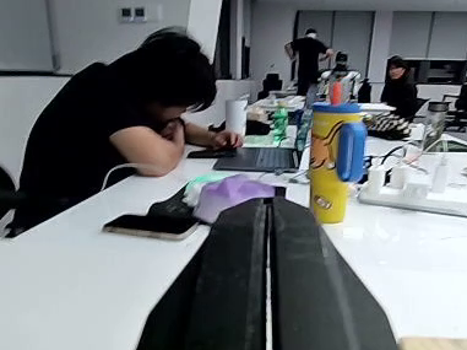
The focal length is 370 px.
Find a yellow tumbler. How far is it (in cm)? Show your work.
Position in the image: (337, 127)
Edge pixels: (333, 222), (340, 104)
Span in pixels = sqrt((340 - 333)^2 + (222 - 104)^2) = 118 px
True span: about 20.8 cm
Distance from the camera = focal length * true span / span in pixels = 370 * 20.8 / 118 = 65.2 cm
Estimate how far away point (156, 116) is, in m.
1.055
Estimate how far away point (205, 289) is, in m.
0.062
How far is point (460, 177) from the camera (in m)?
1.008
